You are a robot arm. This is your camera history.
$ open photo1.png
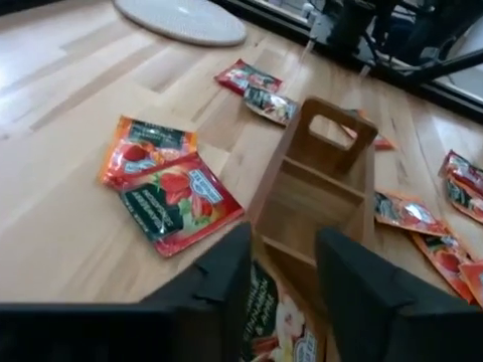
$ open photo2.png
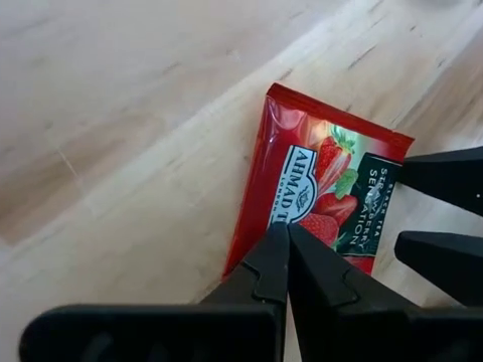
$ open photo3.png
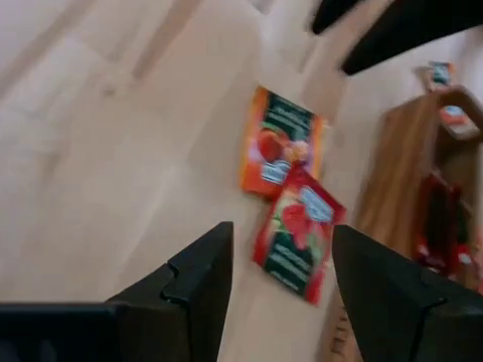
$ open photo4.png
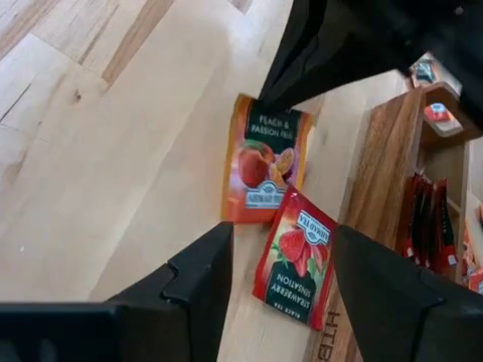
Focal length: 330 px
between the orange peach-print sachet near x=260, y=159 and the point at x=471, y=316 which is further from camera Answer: the orange peach-print sachet near x=260, y=159
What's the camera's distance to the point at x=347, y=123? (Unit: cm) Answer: approximately 27.9 centimetres
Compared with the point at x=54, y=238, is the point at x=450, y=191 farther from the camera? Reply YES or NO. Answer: YES
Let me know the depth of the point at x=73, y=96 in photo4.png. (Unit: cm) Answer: approximately 17.2 centimetres
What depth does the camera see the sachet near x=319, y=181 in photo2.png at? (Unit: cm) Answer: approximately 10.8 centimetres
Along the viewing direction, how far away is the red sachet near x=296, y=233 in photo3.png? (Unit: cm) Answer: approximately 21.3 centimetres
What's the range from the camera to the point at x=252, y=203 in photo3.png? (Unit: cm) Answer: approximately 21.0 centimetres
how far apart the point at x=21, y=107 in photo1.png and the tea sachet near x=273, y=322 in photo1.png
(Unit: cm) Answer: approximately 25.0 centimetres
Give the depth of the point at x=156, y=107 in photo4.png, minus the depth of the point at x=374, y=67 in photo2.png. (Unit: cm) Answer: 7.3 centimetres
